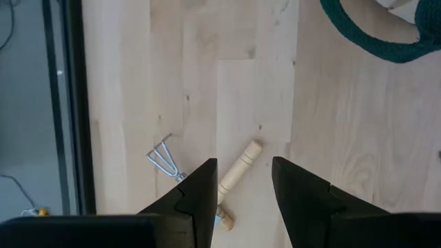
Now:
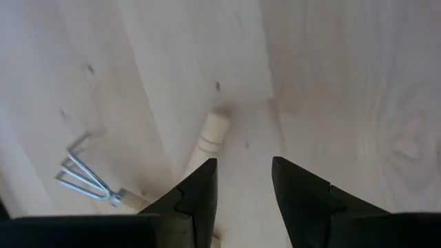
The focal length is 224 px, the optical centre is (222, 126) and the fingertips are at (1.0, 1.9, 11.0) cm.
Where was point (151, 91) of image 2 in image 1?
[220, 119]
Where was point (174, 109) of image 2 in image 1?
[232, 133]
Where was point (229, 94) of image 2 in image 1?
[265, 132]
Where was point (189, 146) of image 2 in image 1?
[235, 156]
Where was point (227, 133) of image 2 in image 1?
[258, 155]
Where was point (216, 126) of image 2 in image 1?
[254, 149]
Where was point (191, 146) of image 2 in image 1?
[236, 157]
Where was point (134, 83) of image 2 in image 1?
[211, 112]
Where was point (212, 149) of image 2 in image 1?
[249, 162]
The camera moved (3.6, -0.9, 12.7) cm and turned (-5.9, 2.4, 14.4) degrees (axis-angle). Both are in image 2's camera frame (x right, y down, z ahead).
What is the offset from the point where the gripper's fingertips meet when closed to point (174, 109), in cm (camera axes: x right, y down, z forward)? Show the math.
Match in image 1: (232, 133)
Lens distortion: small
Corrected for the turn = (232, 133) rotated by (5.9, -2.4, -14.4) degrees = (221, 109)
Disparity in x = 221 - 174 = 47 px
Pixels from centre = 221 - 222 = -1 px
Depth = (focal length * move right - pixels from centre * move ahead) / disparity = (224 * 3.6 - (-1) * 12.7) / 47 = (806.4 - (-12.7)) / 47 = 819.1 / 47 = 17.4 cm
Right of the camera = (x - centre x) * depth / focal length = (174 - 222) * 17.4 / 224 = -3.7 cm
Down from the camera = (y - centre y) * depth / focal length = (109 - 126) * 17.4 / 224 = -1.3 cm
From the fingertips = (right, down, depth) - fingertips = (-3.7, -1.3, 17.4) - (1.0, 1.9, 11.0) = (-4.7, -3.2, 6.4) cm
Between the fingers? no
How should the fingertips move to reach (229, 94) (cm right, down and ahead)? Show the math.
Match in image 1: (265, 132)
Lens distortion: small, but the point shifts too little to triangulate reliably
Estimated depth ≈ 15.9 cm
Right of the camera = (x - centre x) * depth / focal length = (229 - 222) * 15.9 / 224 = 0.5 cm
Down from the camera = (y - centre y) * depth / focal length = (94 - 126) * 15.9 / 224 = -2.3 cm
From the fingertips = (right, down, depth) - fingertips = (0.5, -2.3, 15.9) - (1.0, 1.9, 11.0) = (-0.5, -4.2, 4.9) cm
Between the fingers? no
